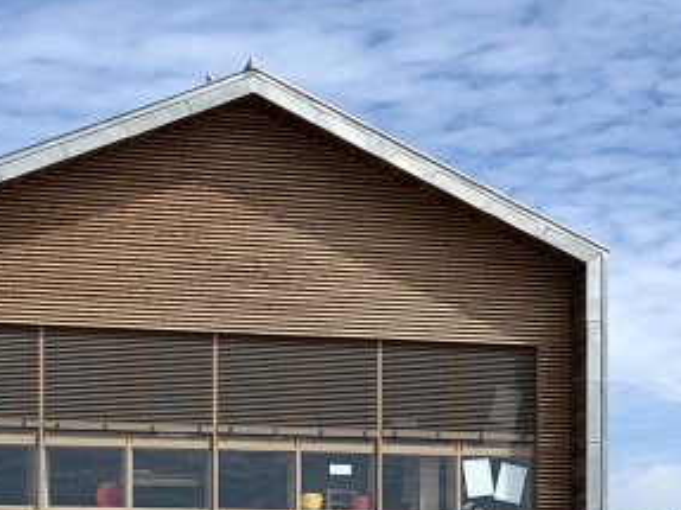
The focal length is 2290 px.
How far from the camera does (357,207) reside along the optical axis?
27.1 metres

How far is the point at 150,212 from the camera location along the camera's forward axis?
26.5 meters

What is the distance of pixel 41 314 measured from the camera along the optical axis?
26.2 meters

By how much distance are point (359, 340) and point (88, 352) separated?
10.4ft

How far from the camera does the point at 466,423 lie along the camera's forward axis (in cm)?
2750

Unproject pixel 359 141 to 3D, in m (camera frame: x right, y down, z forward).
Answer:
(0.23, -1.32, 26.67)

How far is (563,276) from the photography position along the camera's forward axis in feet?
90.8

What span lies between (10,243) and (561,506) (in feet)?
23.8

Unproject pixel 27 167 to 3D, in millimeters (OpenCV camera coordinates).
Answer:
(-3469, -974, 25695)

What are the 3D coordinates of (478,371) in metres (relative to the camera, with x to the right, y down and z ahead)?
(1.66, 1.40, 27.59)

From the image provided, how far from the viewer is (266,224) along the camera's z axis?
26765 millimetres

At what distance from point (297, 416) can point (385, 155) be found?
3.24 meters

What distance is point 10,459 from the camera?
26.2 meters

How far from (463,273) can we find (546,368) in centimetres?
155

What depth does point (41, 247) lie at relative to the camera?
86.0ft

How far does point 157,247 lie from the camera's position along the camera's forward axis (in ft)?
86.8

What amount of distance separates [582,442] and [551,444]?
0.53 metres

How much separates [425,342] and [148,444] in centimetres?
352
